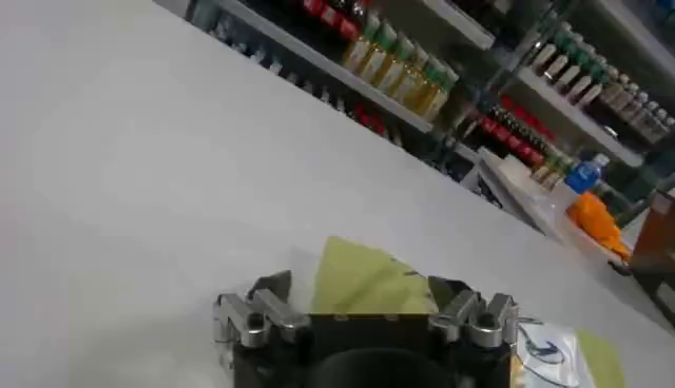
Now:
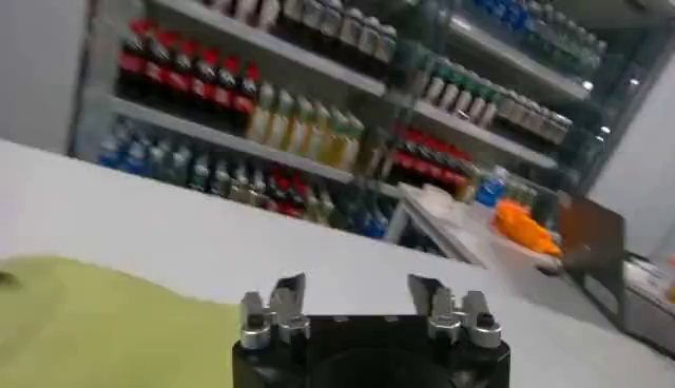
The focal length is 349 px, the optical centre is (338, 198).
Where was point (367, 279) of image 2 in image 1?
[484, 231]
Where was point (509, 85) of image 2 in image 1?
[624, 70]
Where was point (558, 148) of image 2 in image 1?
[652, 148]
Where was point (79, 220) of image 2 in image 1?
[265, 114]
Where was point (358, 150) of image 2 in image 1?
[444, 102]
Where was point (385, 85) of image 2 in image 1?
[493, 40]
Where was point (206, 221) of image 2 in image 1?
[353, 142]
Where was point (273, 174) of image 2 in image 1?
[355, 107]
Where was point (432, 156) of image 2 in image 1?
[516, 126]
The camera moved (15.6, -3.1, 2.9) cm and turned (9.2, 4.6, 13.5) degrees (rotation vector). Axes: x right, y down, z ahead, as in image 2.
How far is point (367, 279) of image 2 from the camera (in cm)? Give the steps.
Match in image 1: (484, 231)
Lens distortion: small
Corrected for the turn = (484, 231) rotated by (-9.2, -4.6, -13.5) degrees = (465, 255)
Disparity in x = 465 − 367 = 98 px
Pixels from centre = 465 − 338 = 127 px
Depth = (focal length × move right − pixels from centre × move ahead) / disparity = (349 × 15.6 − 127 × 2.9) / 98 = (5444.4 − 368.3) / 98 = 5076.1 / 98 = 51.8 cm
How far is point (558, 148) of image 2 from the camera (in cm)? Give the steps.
Match in image 1: (652, 148)
Lens distortion: small
Corrected for the turn = (652, 148) rotated by (-9.2, -4.6, -13.5) degrees = (586, 143)
Disparity in x = 586 − 558 = 28 px
Pixels from centre = 586 − 338 = 248 px
Depth = (focal length × move right − pixels from centre × move ahead) / disparity = (349 × 15.6 − 248 × 2.9) / 28 = (5444.4 − 719.2) / 28 = 4725.2 / 28 = 168.8 cm
